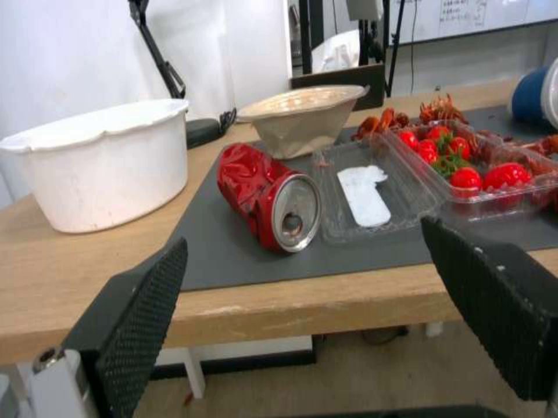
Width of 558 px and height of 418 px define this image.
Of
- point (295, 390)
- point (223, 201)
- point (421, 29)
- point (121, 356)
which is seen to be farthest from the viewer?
point (421, 29)

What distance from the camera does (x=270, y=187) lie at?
247 millimetres

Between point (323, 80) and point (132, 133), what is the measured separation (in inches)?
18.77

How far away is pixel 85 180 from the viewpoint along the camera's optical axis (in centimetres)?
32.4

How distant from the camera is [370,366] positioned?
3.501 ft

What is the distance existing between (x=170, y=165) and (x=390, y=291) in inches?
12.03

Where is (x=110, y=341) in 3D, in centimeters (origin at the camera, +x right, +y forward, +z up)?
(-4.2, 7.0, -2.4)

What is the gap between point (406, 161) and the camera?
32.8 centimetres

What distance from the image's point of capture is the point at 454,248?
0.315 ft

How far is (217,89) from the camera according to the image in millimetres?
797

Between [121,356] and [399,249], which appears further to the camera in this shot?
[399,249]

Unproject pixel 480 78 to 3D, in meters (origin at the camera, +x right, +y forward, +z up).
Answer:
(1.927, 2.662, 0.955)

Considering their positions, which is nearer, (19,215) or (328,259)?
(328,259)

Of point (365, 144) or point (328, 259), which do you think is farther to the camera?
point (365, 144)

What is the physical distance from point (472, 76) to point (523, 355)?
330.2 centimetres

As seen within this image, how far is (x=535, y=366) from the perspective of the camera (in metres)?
0.067

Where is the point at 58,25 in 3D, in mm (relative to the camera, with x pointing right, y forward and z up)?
(-585, 749, 374)

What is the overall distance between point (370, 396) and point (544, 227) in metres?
0.887

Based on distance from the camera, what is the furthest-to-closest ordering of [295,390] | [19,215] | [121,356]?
[295,390]
[19,215]
[121,356]

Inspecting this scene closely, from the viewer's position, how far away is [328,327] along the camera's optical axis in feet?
0.696

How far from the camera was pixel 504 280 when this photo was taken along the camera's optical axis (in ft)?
0.245

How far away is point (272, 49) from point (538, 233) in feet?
2.099

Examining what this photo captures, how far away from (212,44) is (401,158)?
607 millimetres
